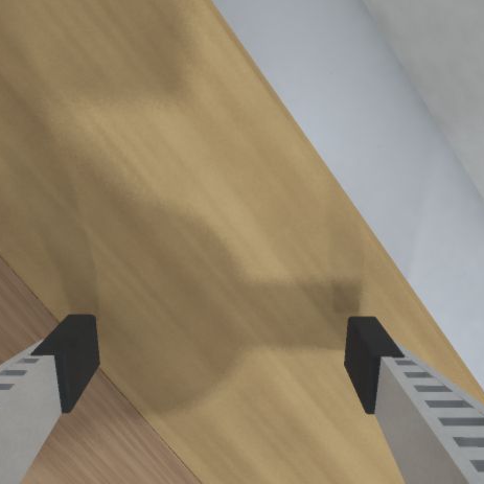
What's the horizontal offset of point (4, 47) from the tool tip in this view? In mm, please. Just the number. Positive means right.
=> -54
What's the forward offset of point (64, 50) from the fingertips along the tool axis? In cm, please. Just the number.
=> 0.9
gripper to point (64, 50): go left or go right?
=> left
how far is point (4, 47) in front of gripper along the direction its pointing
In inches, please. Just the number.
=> 0.3
